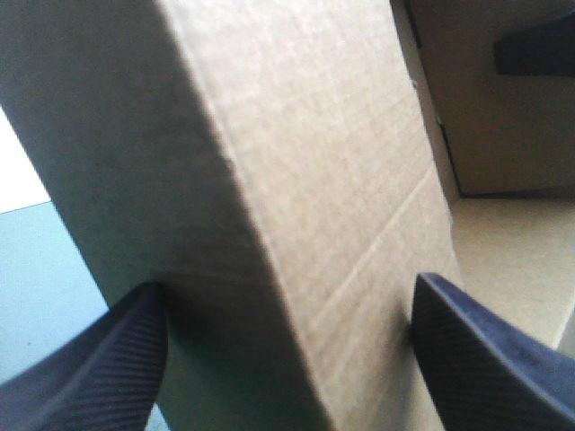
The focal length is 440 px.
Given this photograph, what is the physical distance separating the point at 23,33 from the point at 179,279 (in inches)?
2.81

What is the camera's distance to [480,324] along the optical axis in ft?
0.291

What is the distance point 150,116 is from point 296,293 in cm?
4.6

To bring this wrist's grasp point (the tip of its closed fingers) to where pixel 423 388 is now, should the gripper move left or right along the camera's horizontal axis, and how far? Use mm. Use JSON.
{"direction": "right", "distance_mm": 39}

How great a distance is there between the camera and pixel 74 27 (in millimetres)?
95

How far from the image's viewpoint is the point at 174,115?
85 millimetres

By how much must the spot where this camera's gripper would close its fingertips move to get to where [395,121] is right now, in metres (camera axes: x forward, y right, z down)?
(0.036, 0.038, -0.057)

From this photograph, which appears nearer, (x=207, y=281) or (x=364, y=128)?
(x=207, y=281)

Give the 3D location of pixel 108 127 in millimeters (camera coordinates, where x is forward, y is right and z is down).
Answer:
(101, -40, -15)

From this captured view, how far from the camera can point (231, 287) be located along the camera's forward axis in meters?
0.095

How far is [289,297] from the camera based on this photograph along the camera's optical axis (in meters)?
0.087

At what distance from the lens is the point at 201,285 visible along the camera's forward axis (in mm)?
103

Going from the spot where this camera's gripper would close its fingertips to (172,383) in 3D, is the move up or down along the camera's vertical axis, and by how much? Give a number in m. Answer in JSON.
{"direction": "down", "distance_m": 0.027}

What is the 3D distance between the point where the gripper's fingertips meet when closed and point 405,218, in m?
0.052

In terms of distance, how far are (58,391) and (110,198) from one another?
0.176 feet

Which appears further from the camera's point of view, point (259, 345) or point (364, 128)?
point (364, 128)

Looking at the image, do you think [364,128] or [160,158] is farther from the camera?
[364,128]

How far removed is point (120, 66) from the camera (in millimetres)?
90

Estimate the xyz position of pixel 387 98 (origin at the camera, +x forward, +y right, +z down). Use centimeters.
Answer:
(15.4, 3.6, -3.3)

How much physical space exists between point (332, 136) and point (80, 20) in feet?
0.204

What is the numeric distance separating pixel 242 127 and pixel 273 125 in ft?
0.033

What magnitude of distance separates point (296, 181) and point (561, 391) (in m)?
0.058

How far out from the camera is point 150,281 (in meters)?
0.117

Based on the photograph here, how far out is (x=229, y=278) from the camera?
0.309ft

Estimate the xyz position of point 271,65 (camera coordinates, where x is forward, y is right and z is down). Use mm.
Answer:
(96, -3, -28)
